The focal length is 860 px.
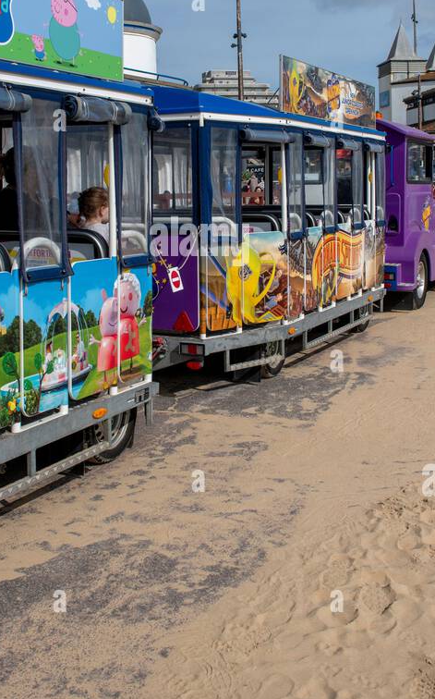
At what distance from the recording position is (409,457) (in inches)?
294

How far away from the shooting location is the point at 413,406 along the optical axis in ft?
30.2

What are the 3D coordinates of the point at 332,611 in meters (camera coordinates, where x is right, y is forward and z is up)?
(0.61, 4.74, -1.40)

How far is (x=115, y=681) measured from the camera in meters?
4.14

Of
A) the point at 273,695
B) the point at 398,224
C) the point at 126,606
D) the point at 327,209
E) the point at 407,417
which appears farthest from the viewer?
the point at 398,224

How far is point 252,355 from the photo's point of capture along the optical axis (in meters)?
10.2

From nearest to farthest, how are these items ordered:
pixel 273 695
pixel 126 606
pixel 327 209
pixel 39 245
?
1. pixel 273 695
2. pixel 126 606
3. pixel 39 245
4. pixel 327 209

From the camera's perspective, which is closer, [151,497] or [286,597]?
[286,597]

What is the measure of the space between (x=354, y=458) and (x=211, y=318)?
2.48m

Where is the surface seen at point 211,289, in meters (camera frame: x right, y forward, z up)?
(-0.07, 9.14, 0.64)

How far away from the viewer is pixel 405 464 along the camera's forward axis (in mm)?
7247

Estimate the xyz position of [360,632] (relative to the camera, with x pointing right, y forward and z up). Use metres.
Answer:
(0.73, 4.52, -1.43)

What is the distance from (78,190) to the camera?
661 cm

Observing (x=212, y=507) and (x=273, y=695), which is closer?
(x=273, y=695)

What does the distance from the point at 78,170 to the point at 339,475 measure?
3.16 m

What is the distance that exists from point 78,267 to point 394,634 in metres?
3.26

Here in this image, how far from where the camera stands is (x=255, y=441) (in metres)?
7.95

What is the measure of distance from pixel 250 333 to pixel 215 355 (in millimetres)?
1314

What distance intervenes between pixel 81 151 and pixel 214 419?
131 inches

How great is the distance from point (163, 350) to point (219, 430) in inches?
42.7

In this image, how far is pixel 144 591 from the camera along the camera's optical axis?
16.5 feet

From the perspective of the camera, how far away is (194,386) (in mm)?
10096

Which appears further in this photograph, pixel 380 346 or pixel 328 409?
pixel 380 346
